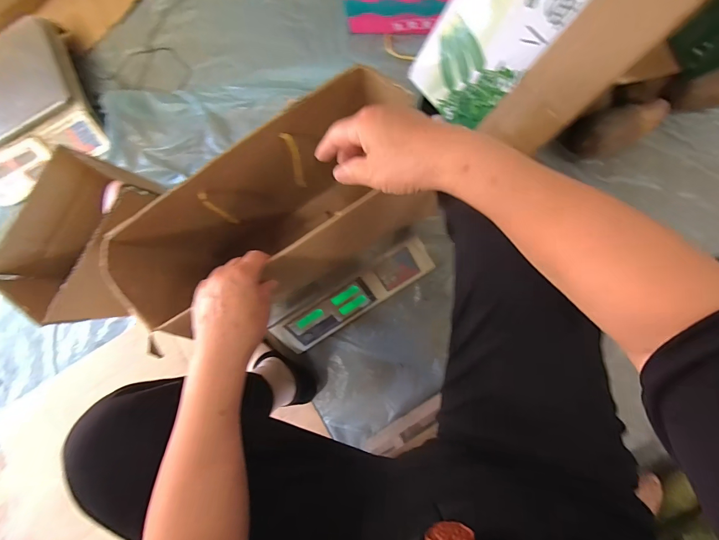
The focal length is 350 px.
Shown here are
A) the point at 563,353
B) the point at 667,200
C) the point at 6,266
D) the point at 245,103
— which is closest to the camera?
the point at 563,353

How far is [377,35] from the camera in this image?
0.774 m

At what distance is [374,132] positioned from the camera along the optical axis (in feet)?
0.847

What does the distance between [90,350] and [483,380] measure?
915 millimetres

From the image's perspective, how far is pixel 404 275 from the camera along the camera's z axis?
2.273ft

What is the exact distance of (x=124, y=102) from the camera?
2.637ft

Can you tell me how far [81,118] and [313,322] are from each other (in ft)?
2.339

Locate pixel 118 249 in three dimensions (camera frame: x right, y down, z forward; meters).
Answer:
(-0.287, -0.024, 0.416)

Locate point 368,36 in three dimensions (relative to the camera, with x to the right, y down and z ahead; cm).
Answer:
(2.1, -52.2, 78.2)

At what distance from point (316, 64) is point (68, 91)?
1.869 feet

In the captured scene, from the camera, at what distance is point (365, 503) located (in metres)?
0.422

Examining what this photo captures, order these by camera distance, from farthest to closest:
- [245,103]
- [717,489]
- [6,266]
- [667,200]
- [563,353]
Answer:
[245,103] > [667,200] > [6,266] > [563,353] > [717,489]

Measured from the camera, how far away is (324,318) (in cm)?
69.5

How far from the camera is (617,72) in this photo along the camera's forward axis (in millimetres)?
447

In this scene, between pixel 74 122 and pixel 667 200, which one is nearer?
pixel 667 200

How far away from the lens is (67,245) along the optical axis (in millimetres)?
653

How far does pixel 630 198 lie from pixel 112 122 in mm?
1130

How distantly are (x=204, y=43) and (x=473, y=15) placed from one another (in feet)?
2.272

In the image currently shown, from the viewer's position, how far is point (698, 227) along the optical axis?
66.9 cm

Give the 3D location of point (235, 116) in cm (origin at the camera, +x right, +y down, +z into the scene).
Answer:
(-28.0, -34.7, 78.9)

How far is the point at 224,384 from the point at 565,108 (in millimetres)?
564

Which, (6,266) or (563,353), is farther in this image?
(6,266)
